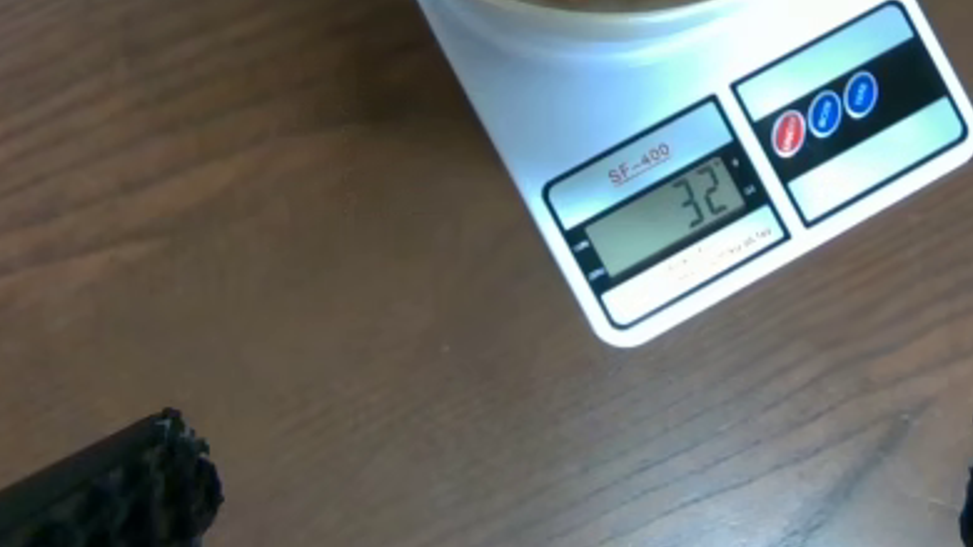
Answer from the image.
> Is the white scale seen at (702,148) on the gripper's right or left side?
right
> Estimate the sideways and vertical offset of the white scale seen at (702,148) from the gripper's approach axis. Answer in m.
0.036 to the right, then 0.036 down
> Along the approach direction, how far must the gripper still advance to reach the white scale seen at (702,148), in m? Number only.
0.181
